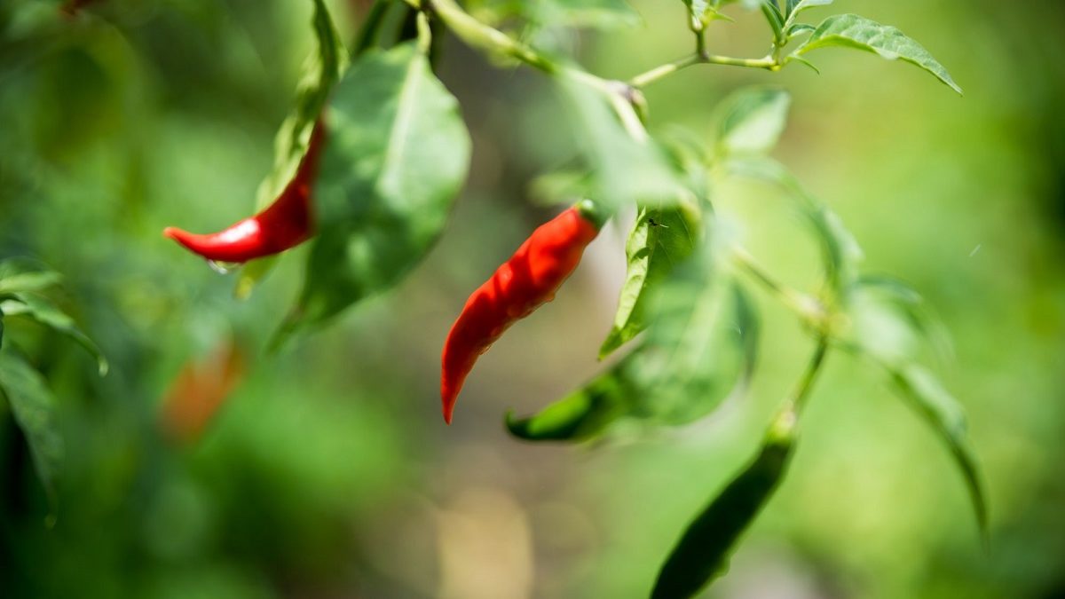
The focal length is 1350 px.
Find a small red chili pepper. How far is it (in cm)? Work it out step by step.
Location: (515, 293)
Opposite edges: (440, 396), (591, 206)
Size in pixels = √((591 − 440)² + (396 − 206)²) = 243 px
True size ≈ 4.8 cm
Distance = focal length × true size / size in pixels = 1350 × 4.8 / 243 = 26.7 cm
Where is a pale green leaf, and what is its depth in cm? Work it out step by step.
Location: (947, 429)
Opposite edges: (911, 365), (985, 537)
Size in pixels = √((985 − 911)² + (537 − 365)²) = 187 px
True size ≈ 4.2 cm
Distance = focal length × true size / size in pixels = 1350 × 4.2 / 187 = 30.3 cm
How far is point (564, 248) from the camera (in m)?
0.265
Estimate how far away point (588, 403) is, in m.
0.300
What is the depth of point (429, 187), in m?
0.215
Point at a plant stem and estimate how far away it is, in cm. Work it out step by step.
Location: (699, 59)
Opposite edges: (628, 80), (772, 58)
Size in pixels = √((772 − 628)² + (80 − 58)²) = 146 px
True size ≈ 2.8 cm
Distance = focal length × true size / size in pixels = 1350 × 2.8 / 146 = 25.9 cm
